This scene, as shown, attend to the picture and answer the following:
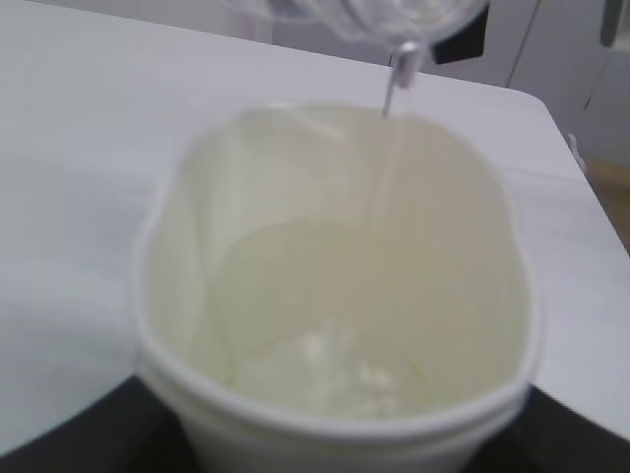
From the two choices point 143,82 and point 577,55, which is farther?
point 577,55

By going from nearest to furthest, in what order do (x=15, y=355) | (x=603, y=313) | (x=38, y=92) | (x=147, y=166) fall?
(x=15, y=355) < (x=603, y=313) < (x=147, y=166) < (x=38, y=92)

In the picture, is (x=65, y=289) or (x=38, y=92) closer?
(x=65, y=289)

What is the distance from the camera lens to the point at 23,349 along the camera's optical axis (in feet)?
0.588

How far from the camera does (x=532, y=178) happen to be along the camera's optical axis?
1.094ft

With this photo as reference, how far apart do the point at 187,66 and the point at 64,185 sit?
7.74 inches

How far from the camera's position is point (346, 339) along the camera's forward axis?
16.6 cm

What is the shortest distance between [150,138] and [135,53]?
156mm

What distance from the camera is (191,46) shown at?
45.9cm

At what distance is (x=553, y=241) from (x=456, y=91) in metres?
0.221

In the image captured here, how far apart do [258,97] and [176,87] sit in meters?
0.064

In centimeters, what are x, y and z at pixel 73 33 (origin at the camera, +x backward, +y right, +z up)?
(-45.0, -22.3, 17.2)

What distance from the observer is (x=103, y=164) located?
0.930ft

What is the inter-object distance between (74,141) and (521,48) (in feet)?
3.881

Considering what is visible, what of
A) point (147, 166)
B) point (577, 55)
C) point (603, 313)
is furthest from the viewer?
point (577, 55)

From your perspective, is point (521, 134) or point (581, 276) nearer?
point (581, 276)

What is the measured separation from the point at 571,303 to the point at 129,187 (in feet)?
0.772

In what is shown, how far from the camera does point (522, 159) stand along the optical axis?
0.355 m

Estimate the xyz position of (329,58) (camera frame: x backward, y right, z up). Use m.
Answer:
(-0.482, 0.014, 0.160)

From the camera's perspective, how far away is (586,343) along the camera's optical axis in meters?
0.215

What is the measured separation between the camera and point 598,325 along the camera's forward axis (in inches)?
8.88

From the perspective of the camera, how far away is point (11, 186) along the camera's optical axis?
0.255 m

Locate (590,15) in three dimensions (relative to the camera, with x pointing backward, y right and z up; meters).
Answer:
(-1.161, 0.654, 0.487)
